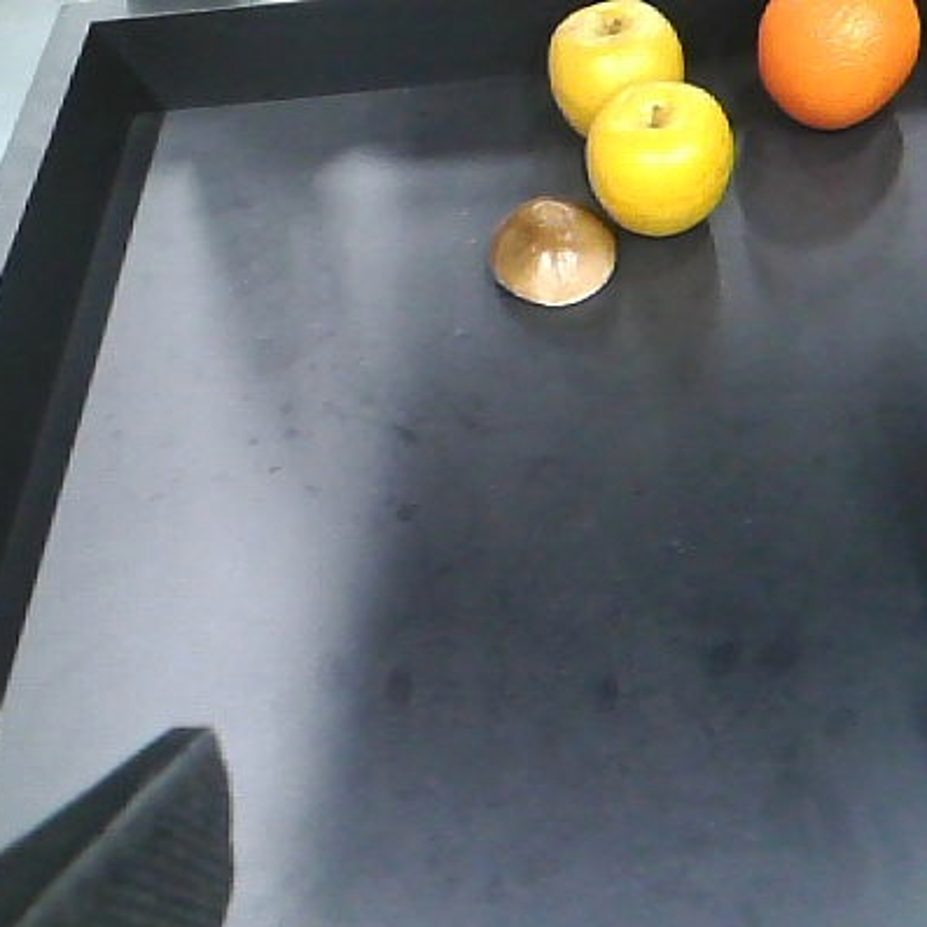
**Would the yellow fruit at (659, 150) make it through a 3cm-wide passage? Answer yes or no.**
no

